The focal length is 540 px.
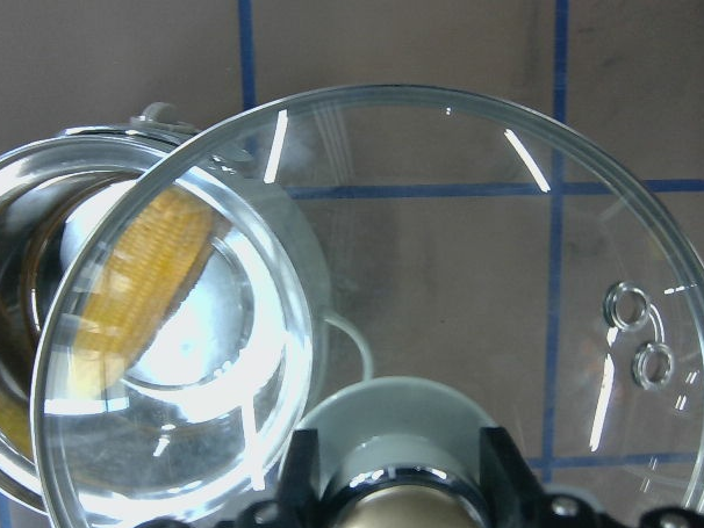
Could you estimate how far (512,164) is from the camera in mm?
423

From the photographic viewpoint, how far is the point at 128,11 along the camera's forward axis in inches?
16.06

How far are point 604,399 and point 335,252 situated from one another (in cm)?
26.2

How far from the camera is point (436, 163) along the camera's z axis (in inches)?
16.67

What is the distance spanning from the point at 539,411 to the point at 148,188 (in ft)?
1.27

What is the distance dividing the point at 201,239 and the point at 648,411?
0.39m

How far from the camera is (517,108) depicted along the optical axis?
17.7 cm

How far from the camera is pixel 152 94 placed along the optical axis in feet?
1.37

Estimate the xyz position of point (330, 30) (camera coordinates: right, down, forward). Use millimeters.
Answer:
(-16, -178, 407)

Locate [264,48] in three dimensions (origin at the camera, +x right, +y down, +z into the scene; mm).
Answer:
(-67, -166, 411)

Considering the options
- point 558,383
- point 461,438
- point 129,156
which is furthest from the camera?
point 558,383

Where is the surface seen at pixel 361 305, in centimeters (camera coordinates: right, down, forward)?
(0.8, 3.5, 44.5)

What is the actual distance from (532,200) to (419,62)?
5.54 inches

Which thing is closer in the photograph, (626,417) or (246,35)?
(246,35)

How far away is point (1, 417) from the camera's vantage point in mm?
350

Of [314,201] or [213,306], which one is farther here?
[314,201]

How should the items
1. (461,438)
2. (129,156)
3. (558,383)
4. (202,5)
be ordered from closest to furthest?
(461,438) < (129,156) < (202,5) < (558,383)

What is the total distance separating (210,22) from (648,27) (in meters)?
0.34

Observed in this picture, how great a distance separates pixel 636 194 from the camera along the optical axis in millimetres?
179

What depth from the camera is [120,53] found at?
414 mm

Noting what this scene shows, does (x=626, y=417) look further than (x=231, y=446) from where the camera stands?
Yes

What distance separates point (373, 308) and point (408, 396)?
0.29 meters

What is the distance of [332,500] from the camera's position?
134 mm
